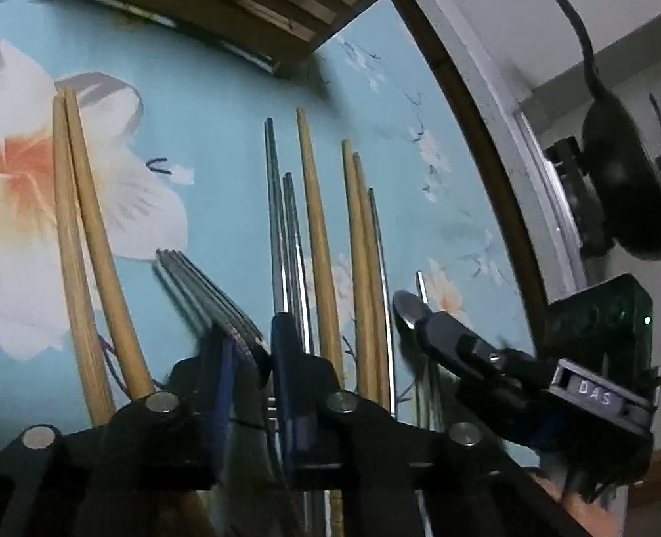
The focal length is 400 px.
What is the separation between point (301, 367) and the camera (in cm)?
10.1

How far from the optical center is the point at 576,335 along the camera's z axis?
0.238 metres

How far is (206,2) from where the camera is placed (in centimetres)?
14.0

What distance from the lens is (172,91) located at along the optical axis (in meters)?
0.140

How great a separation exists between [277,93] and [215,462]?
0.178m

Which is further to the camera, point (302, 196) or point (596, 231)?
point (596, 231)

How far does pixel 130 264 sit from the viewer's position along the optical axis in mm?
110

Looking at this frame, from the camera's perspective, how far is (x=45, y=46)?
9.9 cm

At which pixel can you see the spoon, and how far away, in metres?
(406, 308), 0.217 metres

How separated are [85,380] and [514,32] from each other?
912 mm

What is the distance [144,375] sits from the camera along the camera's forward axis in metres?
0.103

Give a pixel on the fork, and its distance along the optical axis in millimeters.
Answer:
(209, 294), 124 millimeters

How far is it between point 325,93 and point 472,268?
185 millimetres

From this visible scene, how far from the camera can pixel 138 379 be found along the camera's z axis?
0.332ft

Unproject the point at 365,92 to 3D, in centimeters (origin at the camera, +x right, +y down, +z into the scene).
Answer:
(2.9, -12.5, 27.4)

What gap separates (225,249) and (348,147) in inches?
4.55

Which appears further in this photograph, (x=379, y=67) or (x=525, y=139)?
(x=525, y=139)

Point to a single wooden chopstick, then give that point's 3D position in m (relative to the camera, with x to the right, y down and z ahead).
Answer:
(317,224), at (-0.006, -0.020, 0.181)

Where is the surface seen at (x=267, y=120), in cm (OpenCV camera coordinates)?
(-2.8, -6.9, 17.8)

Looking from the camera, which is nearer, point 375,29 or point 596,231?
point 375,29
